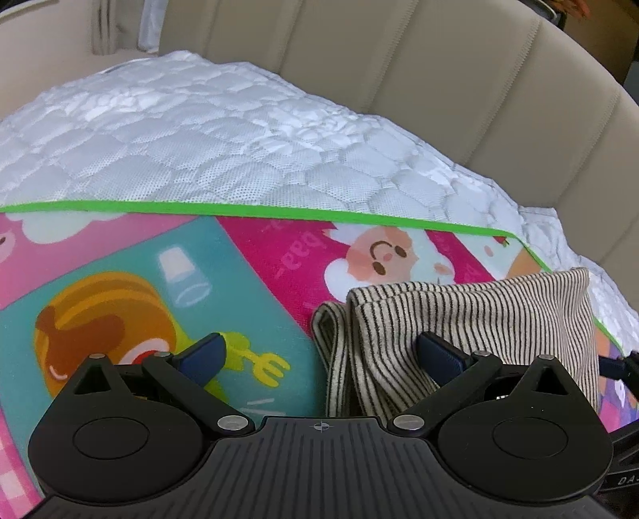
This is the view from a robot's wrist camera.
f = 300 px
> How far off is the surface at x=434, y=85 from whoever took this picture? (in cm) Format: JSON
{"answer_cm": 37.4}
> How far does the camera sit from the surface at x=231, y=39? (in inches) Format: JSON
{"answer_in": 16.6}
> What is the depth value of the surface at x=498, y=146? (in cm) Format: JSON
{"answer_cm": 38.8}
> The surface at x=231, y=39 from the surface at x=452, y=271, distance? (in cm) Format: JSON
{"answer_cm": 54.2}
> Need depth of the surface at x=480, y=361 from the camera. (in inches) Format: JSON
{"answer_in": 3.3}
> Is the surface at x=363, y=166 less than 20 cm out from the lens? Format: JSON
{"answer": false}
